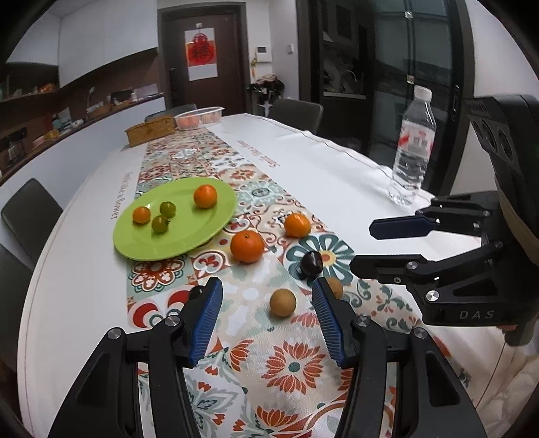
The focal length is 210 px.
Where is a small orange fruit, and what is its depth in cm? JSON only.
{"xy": [248, 244], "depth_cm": 23.3}
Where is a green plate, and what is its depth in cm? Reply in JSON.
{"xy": [193, 225], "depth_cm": 30.0}
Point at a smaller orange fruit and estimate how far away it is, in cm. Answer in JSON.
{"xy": [204, 196], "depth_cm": 31.4}
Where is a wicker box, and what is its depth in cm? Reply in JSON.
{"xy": [161, 126], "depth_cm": 83.5}
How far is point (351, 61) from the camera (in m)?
2.081
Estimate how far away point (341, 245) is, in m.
0.263
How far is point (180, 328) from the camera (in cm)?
7.2
